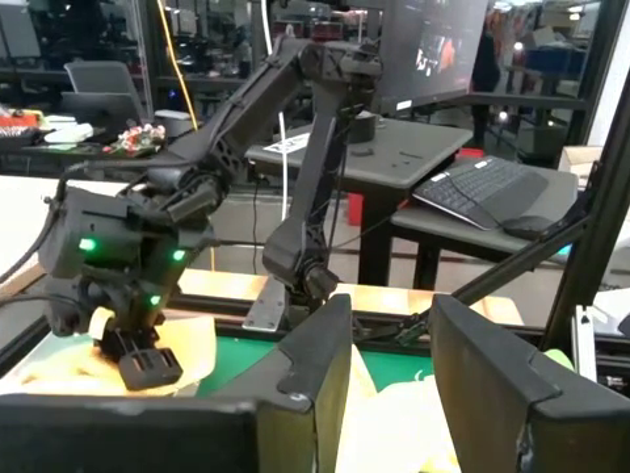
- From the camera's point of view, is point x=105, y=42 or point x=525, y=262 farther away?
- I'd go with point x=105, y=42.
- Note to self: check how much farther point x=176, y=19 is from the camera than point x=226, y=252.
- 0.77 m farther.
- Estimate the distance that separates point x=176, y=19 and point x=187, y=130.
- Somewhere around 1.51 m.
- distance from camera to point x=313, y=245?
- Maybe 0.55 m.
